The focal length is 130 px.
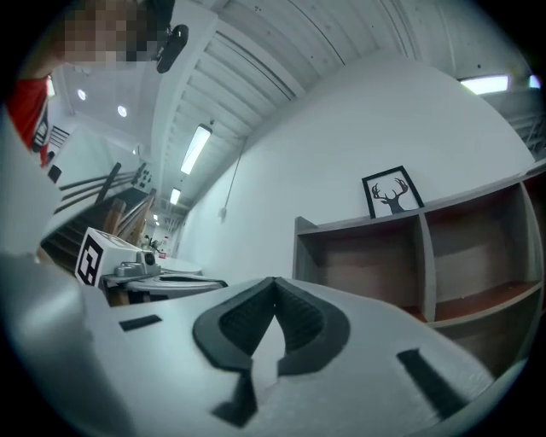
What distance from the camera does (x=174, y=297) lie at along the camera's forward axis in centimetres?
9.0

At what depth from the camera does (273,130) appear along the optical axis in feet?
3.793

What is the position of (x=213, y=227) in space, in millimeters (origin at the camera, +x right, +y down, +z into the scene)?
(-694, 133, 1378)

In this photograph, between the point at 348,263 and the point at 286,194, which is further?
the point at 286,194

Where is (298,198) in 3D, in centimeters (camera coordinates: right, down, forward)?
(11.3, -8.4, 61.4)

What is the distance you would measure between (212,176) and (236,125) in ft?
4.591

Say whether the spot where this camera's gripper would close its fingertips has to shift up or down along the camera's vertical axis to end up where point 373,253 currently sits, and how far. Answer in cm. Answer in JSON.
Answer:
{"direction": "down", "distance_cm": 5.5}

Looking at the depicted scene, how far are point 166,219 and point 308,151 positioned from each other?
19.440 feet

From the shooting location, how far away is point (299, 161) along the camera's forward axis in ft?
2.295

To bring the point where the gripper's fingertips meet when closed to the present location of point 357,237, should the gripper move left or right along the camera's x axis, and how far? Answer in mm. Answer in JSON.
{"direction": "right", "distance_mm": 253}

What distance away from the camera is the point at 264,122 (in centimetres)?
148.2

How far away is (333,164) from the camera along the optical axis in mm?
526

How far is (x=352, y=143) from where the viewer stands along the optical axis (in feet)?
1.580

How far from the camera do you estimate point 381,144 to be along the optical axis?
1.250ft

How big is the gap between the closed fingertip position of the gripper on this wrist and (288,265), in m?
0.449

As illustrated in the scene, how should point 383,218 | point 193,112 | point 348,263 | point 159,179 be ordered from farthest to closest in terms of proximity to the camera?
point 159,179 > point 193,112 > point 348,263 > point 383,218

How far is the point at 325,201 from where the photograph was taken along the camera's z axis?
19.68 inches

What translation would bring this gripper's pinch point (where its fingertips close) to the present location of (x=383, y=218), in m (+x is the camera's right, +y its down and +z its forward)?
(0.236, -0.048, 0.118)

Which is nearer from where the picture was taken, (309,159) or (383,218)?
(383,218)

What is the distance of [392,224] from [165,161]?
3495 millimetres

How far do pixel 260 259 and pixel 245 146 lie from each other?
155.7 cm

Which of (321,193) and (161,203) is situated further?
(161,203)

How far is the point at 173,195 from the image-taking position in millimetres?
2976

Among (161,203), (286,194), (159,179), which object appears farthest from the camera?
(161,203)

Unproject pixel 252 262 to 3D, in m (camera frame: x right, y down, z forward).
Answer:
(-0.128, 0.264, 0.697)

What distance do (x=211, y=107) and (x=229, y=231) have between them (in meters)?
1.652

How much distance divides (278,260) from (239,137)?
1.937 metres
